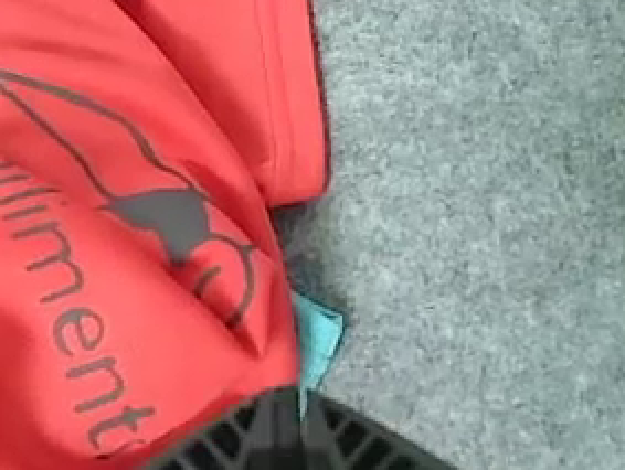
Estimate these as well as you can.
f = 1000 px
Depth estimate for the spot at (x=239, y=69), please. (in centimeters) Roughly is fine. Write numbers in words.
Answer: twenty-seven centimetres
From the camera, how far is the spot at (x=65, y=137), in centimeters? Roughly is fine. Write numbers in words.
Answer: twenty-four centimetres
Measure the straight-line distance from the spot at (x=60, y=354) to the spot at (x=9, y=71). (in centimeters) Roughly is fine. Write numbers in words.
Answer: seven centimetres
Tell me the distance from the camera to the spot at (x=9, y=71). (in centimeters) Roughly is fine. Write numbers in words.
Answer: twenty-four centimetres
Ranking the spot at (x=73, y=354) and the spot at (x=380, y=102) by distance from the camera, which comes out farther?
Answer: the spot at (x=380, y=102)
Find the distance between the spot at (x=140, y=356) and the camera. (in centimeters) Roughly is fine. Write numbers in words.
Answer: twenty-two centimetres
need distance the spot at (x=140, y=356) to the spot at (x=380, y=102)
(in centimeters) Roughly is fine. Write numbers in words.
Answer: ten centimetres
